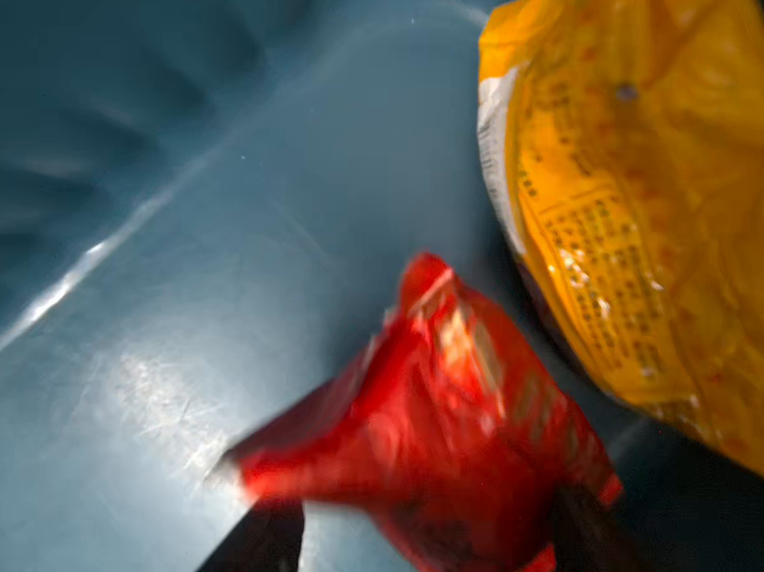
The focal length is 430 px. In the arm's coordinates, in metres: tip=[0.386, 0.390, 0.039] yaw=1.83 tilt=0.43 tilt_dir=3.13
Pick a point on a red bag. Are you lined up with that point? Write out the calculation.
Red bag: at (444, 435)
Going straight down, the gripper lands at: (435, 507)
Error right in the picture ≈ 0.000 m
Error up in the picture ≈ 0.021 m
Picture right, in the arm's axes = (cos(yaw), sin(yaw)) = (cos(1.83), sin(1.83)) = (-0.256, 0.967)
Picture up, in the arm's axes = (-sin(yaw), cos(yaw)) = (-0.967, -0.256)
Move = error right · picture right + error up · picture up = 0.000 · (-0.256, 0.967) + 0.021 · (-0.967, -0.256) = (-0.020, -0.005) m
Goal = tip + move = (0.386, 0.390) + (-0.020, -0.005) = (0.366, 0.385) m
Length of the move = √((-0.020)² + (-0.005)²) = 0.021 m
Lined up (within 0.02 m)? 0.021 ≥ 0.02, so no
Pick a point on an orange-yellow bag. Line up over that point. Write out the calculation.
Orange-yellow bag: at (663, 153)
Going straight down, the gripper lands at: (435, 507)
Error right in the picture ≈ 0.032 m
Error up in the picture ≈ 0.068 m
Picture right, in the arm's axes = (cos(yaw), sin(yaw)) = (cos(1.83), sin(1.83)) = (-0.256, 0.967)
Picture up, in the arm's axes = (-sin(yaw), cos(yaw)) = (-0.967, -0.256)
Move = error right · picture right + error up · picture up = 0.032 · (-0.256, 0.967) + 0.068 · (-0.967, -0.256) = (-0.074, 0.014) m
Goal = tip + move = (0.386, 0.390) + (-0.074, 0.014) = (0.312, 0.404) m
Length of the move = √((-0.074)² + 0.014²) = 0.075 m
Already lined up (within 0.02 m)? 0.075 ≥ 0.02, so no
